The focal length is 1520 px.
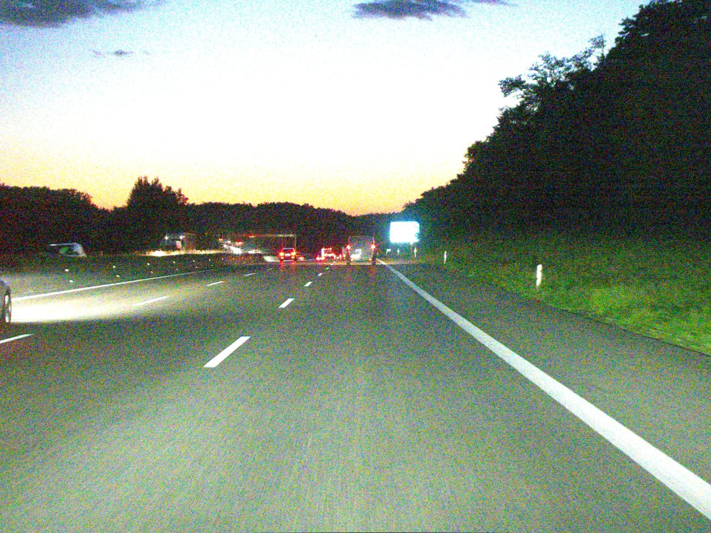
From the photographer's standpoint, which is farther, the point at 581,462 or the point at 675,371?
the point at 675,371

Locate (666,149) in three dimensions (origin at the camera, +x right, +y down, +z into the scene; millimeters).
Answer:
(11982, -4470, 58599)

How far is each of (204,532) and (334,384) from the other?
8.65 metres

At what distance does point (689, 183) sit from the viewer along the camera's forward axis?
5072cm

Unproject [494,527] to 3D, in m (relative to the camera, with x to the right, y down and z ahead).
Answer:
(0.75, 1.41, 8.26)

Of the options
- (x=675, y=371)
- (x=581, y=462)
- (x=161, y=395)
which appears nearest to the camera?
(x=581, y=462)

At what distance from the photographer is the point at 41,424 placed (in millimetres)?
12706

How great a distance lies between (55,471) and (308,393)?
5638 mm

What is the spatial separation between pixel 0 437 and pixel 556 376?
805 cm

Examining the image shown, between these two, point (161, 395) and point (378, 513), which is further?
point (161, 395)

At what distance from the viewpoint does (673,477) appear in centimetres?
1024

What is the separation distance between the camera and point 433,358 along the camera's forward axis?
20278 millimetres

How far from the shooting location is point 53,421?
509 inches

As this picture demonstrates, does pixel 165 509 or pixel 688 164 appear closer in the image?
pixel 165 509

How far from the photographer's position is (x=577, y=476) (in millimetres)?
10295

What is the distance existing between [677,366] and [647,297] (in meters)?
15.5

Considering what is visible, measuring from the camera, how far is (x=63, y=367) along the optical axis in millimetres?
18170

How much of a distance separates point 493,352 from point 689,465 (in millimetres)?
11095

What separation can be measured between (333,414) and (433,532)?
18.8 feet

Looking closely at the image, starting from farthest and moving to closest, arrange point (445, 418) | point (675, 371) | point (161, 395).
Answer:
point (675, 371)
point (161, 395)
point (445, 418)

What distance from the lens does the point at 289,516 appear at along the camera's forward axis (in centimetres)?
865

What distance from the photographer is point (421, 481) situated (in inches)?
394

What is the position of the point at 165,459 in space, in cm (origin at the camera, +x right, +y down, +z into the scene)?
(-134, 136, 1075)
